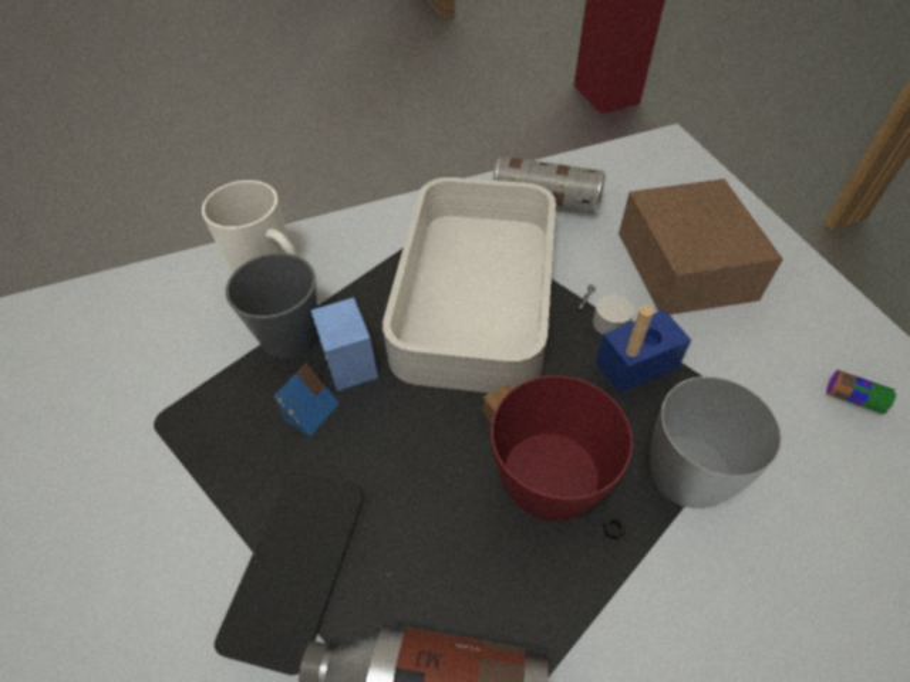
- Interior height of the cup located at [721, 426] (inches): 3
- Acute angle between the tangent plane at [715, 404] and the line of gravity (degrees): 5
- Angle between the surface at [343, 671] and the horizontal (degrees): 34
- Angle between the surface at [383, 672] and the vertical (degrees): 88
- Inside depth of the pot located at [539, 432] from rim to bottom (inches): 3
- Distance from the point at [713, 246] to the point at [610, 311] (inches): 5
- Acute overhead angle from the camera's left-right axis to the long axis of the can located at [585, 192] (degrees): 15
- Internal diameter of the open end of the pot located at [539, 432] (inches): 4
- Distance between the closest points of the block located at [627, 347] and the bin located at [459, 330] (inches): 2
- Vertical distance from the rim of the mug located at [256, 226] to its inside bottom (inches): 4
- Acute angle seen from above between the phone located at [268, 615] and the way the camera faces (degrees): 15
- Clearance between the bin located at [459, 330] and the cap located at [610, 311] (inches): 2
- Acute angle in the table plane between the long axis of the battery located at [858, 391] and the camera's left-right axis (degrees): 28
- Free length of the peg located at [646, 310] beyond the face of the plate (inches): 2
